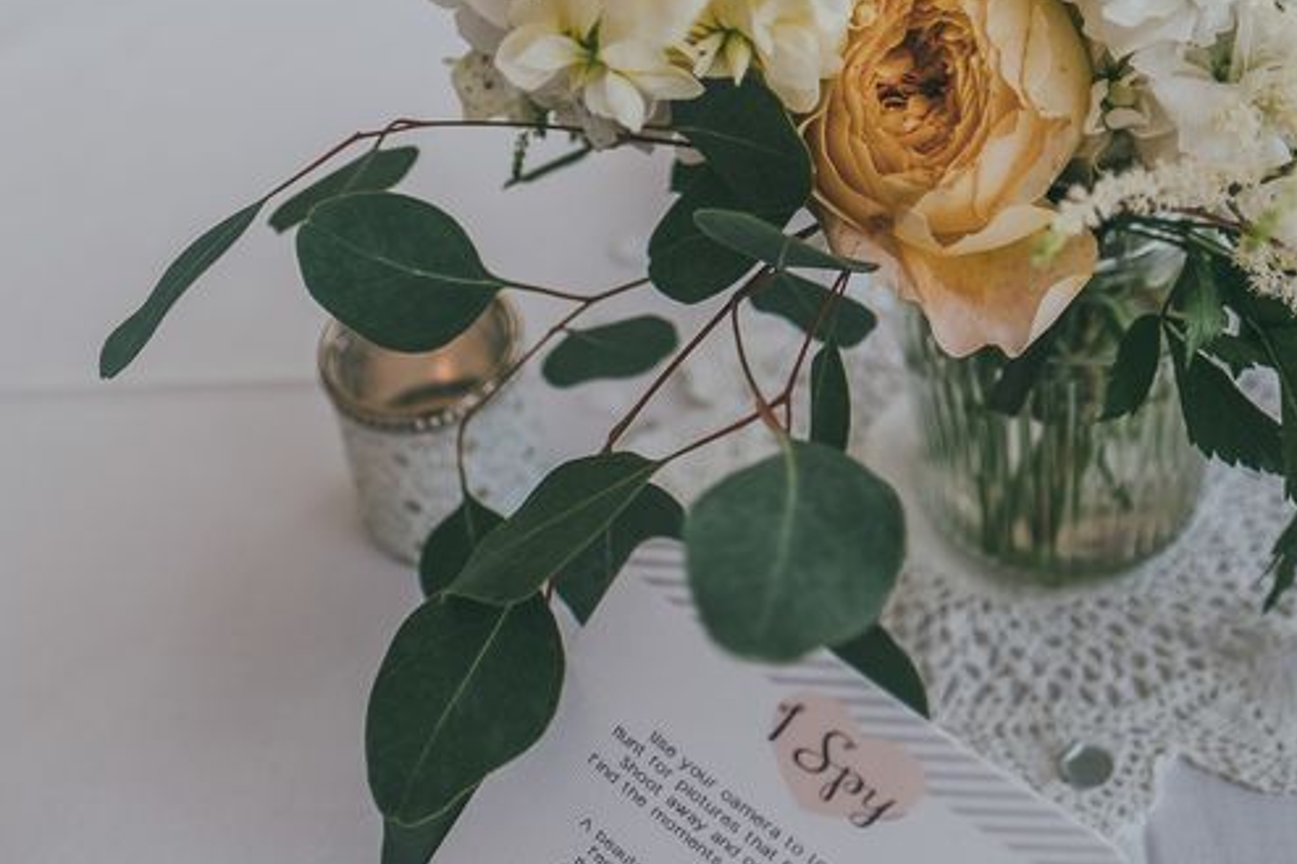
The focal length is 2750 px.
**Question:** how wide the mercury glass votive holder seen at 429,424 is (inches)? Number only.
**Answer:** 2.5

**Question:** Do you know how wide the glass jar vase seen at 1056,439 is (inches)? Number only.
**Answer:** 4.0

